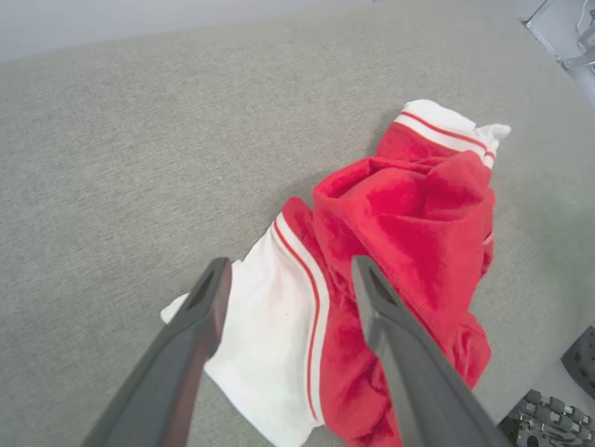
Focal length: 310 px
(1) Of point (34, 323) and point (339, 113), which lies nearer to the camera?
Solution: point (34, 323)
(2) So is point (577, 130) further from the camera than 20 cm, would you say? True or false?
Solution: True.
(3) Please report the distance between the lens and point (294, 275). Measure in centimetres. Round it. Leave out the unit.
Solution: 23
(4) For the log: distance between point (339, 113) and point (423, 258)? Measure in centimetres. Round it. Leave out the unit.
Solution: 19
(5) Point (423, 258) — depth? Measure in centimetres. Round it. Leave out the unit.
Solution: 18
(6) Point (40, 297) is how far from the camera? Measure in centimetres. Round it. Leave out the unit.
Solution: 20
